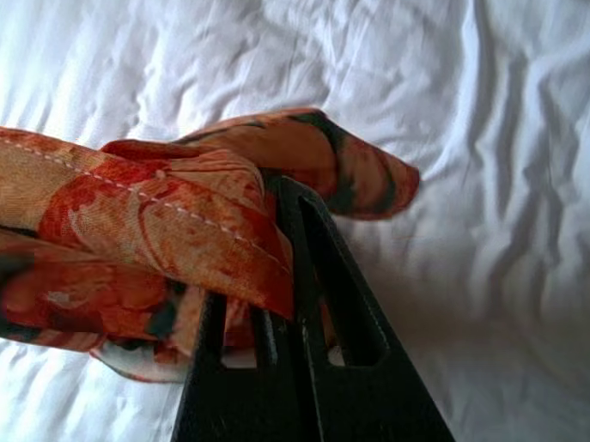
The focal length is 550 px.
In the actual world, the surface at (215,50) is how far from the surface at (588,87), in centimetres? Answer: Approximately 40.8 centimetres
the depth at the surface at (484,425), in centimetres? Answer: Approximately 54.8 centimetres
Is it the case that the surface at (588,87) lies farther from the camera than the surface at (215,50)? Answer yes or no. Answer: No
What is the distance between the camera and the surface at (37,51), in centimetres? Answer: Approximately 75.1 centimetres
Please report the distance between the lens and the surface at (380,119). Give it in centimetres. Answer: Approximately 61.8 centimetres
